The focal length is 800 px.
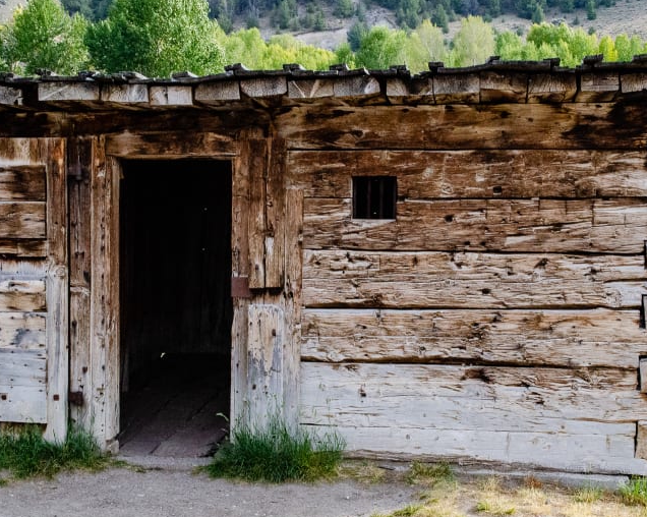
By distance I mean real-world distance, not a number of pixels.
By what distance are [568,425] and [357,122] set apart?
102 inches

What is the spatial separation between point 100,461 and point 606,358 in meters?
3.71

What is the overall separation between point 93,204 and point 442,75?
8.76ft

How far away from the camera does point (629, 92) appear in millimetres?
5153

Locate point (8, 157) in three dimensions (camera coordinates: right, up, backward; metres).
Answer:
(-2.34, 0.75, -5.90)

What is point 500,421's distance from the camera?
567cm

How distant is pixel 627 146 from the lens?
5.52 m

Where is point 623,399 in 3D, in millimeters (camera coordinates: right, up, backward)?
(2078, -978, -5587)

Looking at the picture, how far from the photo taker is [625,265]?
5554mm

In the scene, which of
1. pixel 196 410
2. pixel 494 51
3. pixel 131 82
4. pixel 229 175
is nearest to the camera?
pixel 131 82

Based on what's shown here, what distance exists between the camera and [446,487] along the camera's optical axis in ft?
17.7

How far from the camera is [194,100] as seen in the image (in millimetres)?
5385

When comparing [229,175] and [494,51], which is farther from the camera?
[494,51]

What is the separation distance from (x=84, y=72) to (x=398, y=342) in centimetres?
289

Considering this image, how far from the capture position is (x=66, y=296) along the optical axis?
19.4 feet

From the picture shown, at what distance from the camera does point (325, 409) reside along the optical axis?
5795 mm

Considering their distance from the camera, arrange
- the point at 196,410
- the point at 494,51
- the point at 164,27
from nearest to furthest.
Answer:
1. the point at 196,410
2. the point at 164,27
3. the point at 494,51

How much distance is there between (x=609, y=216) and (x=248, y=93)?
260 centimetres

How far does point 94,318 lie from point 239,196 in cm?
142

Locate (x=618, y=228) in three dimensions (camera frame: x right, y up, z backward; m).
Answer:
(2.02, 0.21, -5.54)

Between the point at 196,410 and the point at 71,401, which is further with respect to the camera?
the point at 196,410

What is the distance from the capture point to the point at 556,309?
5.63 meters

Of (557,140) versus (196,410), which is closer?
(557,140)
